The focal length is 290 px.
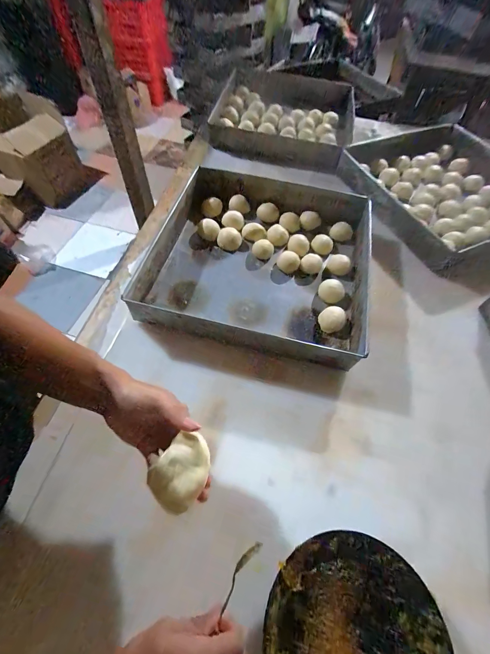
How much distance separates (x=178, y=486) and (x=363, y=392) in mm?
357

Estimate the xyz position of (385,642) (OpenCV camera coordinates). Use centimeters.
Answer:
(15.6, 34.8, 31.9)

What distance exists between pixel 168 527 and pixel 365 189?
0.849 metres

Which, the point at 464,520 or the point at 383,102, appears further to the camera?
the point at 383,102

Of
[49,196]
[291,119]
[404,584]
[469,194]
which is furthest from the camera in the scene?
[49,196]

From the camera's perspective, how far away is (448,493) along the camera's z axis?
0.471 m

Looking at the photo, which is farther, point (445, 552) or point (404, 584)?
point (445, 552)

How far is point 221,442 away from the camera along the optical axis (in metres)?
0.453

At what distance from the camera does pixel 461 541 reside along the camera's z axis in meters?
0.442

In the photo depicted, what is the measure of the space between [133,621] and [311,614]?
205mm

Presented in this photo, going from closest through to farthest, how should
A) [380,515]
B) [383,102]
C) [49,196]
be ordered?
[380,515], [383,102], [49,196]

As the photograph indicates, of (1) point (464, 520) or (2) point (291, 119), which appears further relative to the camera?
(2) point (291, 119)

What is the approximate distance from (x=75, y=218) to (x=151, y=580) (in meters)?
2.347

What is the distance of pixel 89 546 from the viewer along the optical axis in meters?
0.376

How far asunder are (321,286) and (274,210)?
0.252 meters

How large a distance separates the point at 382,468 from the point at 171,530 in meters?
0.327

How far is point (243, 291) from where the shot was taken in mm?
591

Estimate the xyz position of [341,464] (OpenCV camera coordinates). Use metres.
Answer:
(0.148, 0.210, 0.441)

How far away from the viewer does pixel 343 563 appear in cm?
35.1

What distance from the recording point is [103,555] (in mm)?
373

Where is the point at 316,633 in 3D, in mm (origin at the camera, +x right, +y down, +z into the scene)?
(79, 339, 320)

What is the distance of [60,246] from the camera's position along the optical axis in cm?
200.4

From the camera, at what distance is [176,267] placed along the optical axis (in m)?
0.616
